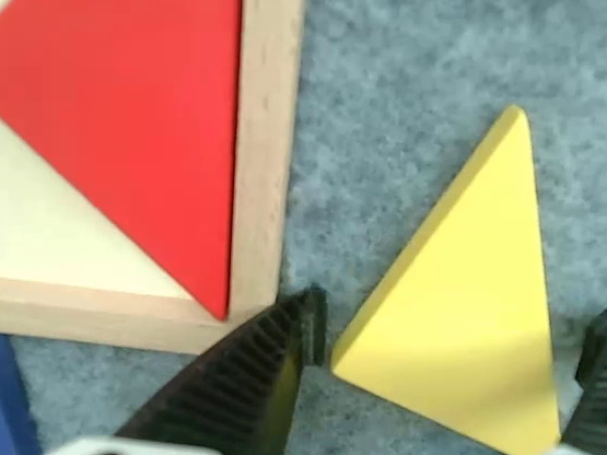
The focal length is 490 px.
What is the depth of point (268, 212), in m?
0.10
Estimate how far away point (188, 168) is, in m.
0.09
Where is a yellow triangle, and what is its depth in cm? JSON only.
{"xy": [447, 342], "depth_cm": 11.0}
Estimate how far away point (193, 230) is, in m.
0.10
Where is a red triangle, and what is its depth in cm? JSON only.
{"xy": [115, 47], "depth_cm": 8.4}
